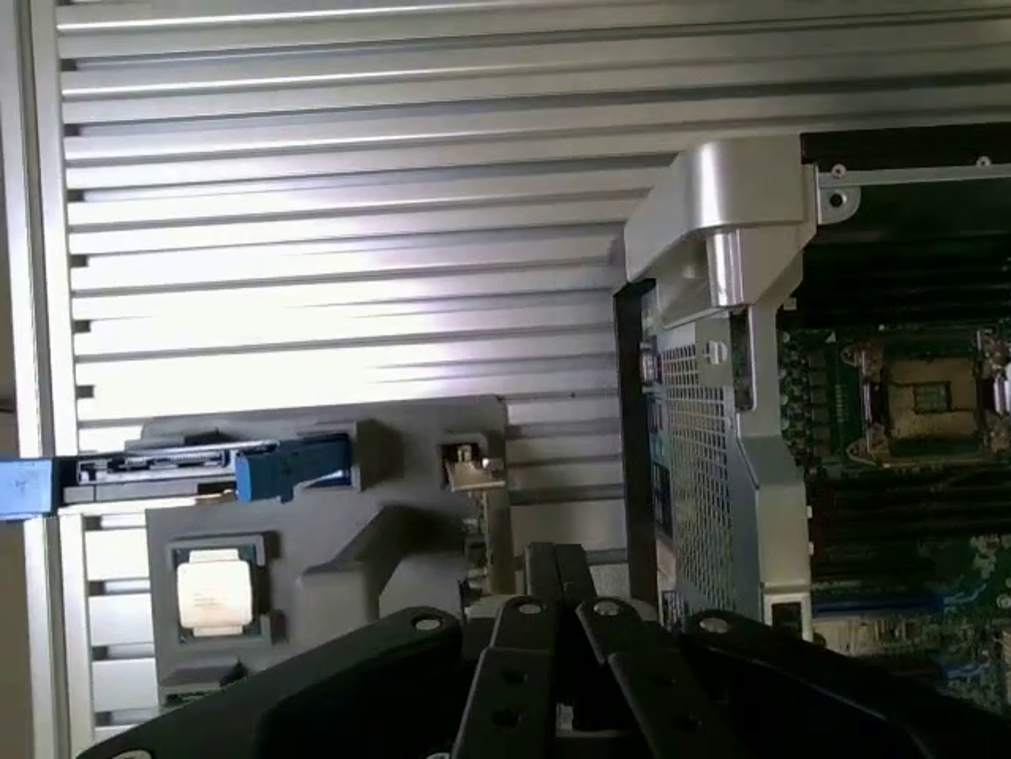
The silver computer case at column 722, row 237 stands 0.169 m high.
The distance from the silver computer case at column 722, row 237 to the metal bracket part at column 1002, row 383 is 0.258 m.
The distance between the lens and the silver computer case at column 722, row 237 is 0.216 m.
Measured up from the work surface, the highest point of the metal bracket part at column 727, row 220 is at 0.169 m.
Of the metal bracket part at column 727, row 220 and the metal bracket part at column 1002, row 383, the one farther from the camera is the metal bracket part at column 1002, row 383.
